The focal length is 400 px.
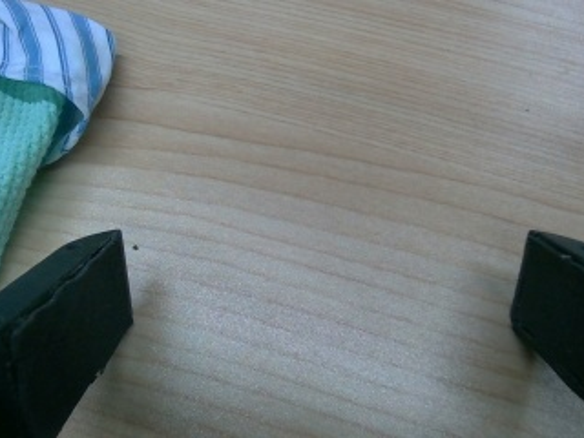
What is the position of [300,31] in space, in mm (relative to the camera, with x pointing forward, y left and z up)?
(140, -3, 66)

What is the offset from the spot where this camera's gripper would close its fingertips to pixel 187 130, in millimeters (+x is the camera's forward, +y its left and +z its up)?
(7, 39, 33)

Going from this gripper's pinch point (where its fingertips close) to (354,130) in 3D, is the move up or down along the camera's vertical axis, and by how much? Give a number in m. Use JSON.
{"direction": "up", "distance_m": 0.033}

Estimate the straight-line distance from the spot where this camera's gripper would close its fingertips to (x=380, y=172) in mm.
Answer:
27

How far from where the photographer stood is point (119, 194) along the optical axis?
110mm

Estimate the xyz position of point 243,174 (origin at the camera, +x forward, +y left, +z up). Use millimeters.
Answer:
(113, 14, 13)

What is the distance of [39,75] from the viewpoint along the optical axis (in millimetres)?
107

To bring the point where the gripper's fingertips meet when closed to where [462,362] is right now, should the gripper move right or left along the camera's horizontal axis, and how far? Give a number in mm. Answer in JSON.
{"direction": "right", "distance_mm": 32}

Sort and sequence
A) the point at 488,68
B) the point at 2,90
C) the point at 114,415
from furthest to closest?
the point at 488,68 > the point at 2,90 > the point at 114,415

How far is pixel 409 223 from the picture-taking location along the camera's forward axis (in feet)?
0.349

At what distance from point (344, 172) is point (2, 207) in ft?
0.289

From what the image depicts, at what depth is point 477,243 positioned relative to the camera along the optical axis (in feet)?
0.341

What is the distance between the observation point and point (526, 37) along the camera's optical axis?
140 mm

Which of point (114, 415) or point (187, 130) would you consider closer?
point (114, 415)

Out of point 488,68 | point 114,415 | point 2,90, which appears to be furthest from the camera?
point 488,68

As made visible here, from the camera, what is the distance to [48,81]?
4.19 inches

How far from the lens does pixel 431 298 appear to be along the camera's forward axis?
0.097 m

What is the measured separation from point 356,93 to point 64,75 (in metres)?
0.086

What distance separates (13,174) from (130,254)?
35 millimetres

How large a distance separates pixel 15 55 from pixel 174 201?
0.062 metres

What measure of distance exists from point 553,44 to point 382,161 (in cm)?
8.2

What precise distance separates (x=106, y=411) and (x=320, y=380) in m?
0.047

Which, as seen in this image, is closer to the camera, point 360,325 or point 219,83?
point 360,325

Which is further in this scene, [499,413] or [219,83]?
[219,83]

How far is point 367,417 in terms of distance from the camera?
8.5cm

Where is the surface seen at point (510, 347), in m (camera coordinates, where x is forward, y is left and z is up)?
(0.092, -0.051, -0.030)

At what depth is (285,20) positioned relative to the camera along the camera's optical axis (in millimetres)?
143
